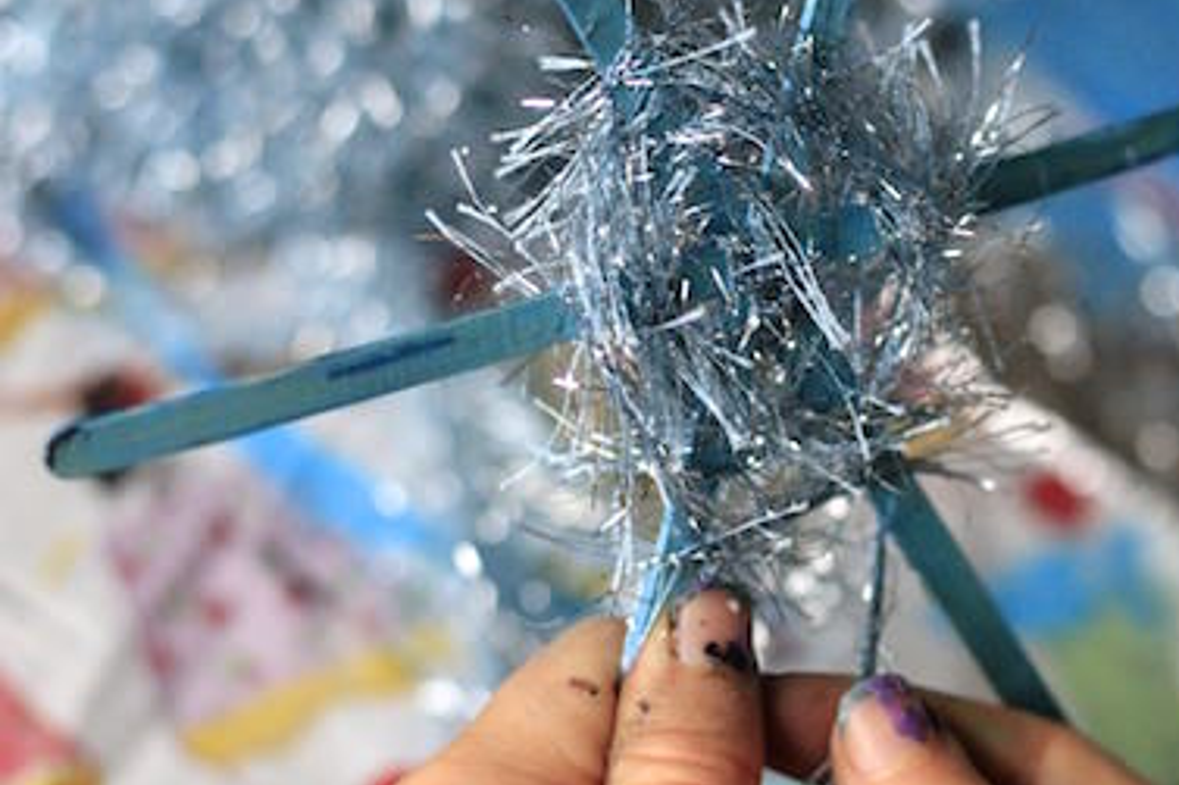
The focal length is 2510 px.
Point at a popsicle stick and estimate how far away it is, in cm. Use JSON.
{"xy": [311, 389], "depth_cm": 24.2}
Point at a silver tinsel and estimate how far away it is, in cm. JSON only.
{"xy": [742, 264], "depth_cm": 25.2}
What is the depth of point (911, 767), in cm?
26.5
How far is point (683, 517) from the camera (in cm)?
25.9
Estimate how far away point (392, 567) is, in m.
0.373
